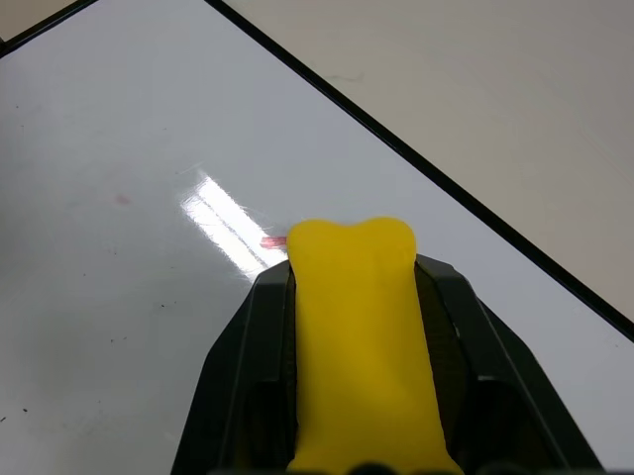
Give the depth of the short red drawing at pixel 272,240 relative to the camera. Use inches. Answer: About 5 inches.
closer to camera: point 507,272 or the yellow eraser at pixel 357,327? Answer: The nearer one is the yellow eraser at pixel 357,327.
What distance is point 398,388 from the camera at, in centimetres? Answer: Estimated at 8 centimetres.
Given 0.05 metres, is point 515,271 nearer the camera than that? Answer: No
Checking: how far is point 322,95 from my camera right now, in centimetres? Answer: Around 14 centimetres.
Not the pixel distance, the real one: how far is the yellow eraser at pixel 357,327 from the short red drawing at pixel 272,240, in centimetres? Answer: The distance is about 4 centimetres.
